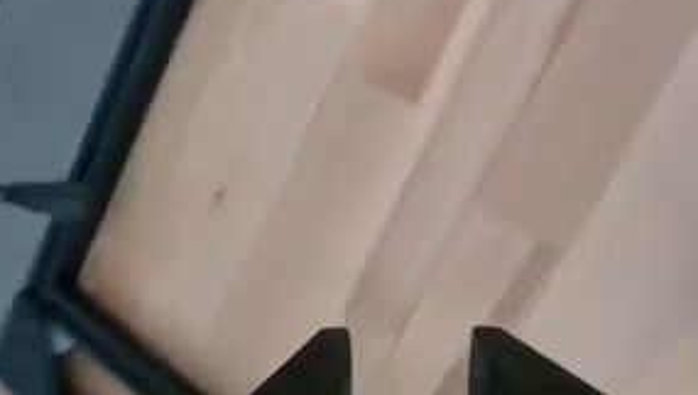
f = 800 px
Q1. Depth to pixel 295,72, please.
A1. It's 16.1 in away.

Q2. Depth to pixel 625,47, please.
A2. It's 13.2 in away.

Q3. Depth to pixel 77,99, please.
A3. It's 66.3 in away.

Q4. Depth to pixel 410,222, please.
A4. It's 14.9 in away.

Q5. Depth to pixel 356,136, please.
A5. It's 15.5 in away.

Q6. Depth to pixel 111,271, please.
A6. It's 18.4 in away.

